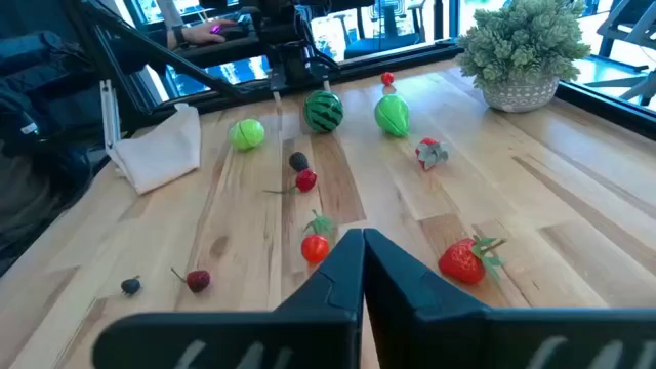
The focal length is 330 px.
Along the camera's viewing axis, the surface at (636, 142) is 13.9 inches out.
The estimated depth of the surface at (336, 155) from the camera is 17.8 inches.
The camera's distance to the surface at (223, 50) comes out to 42.0 inches.
